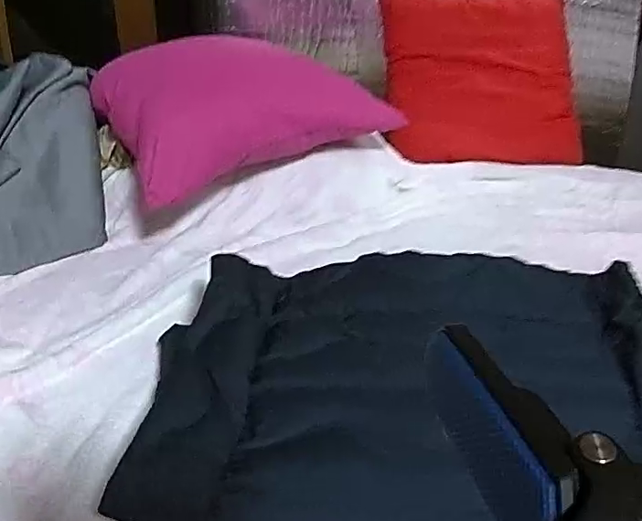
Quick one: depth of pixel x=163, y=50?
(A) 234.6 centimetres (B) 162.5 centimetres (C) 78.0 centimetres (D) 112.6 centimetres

(C) 78.0 centimetres

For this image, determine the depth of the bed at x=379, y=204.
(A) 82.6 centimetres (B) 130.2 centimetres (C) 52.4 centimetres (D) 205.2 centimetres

(A) 82.6 centimetres

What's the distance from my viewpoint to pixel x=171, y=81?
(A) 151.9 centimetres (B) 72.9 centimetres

(B) 72.9 centimetres

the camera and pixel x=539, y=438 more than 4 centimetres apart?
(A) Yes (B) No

(A) Yes

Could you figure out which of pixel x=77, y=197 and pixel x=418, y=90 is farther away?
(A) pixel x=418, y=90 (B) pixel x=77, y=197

(A) pixel x=418, y=90

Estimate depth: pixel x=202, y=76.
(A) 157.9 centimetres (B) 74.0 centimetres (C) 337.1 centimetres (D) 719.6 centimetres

(B) 74.0 centimetres

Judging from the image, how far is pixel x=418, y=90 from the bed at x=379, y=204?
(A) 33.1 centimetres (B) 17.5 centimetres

(A) 33.1 centimetres

